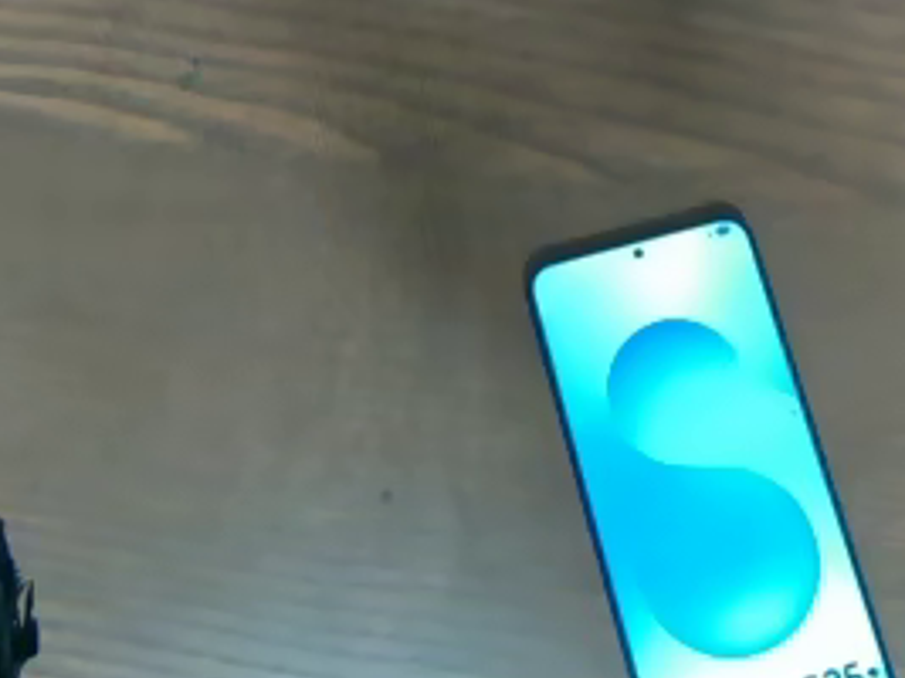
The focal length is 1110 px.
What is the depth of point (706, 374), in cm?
34.2
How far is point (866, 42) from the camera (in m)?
0.38
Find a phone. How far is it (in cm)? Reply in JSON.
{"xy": [750, 639], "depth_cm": 32.3}
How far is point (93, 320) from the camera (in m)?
0.35
